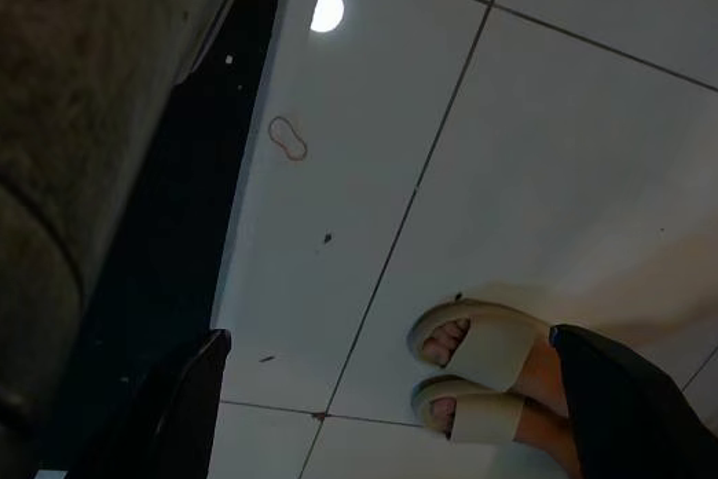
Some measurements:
Prompt: From the camera, how far is the pale sandal at column 491, row 354?
Response: 76.2 cm

Prompt: How wide is the pale sandal at column 491, row 354 where the fingers would close on it?
Response: 11.2 cm

